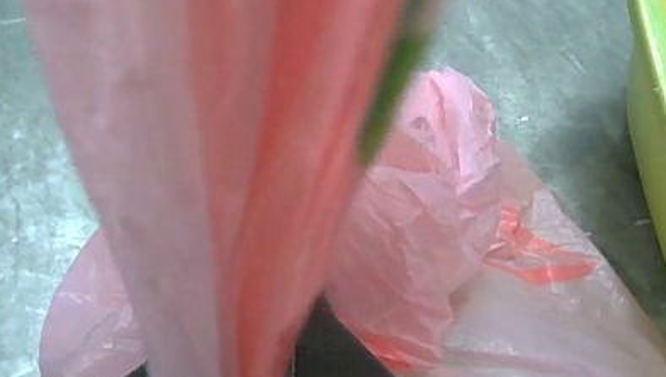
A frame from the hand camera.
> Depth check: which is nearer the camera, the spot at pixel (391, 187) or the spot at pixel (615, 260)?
The spot at pixel (391, 187), it seems.
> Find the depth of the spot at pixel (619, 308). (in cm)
Its depth is about 22.2 centimeters.
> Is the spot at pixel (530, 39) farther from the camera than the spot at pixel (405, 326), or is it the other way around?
It's the spot at pixel (530, 39).
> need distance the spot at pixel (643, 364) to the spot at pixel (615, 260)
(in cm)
Straight line: 5.1 centimeters.
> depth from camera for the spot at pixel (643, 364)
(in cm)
About 21.6 centimeters from the camera.
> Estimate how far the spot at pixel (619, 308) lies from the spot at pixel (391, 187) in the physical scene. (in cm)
approx 8.3 centimeters
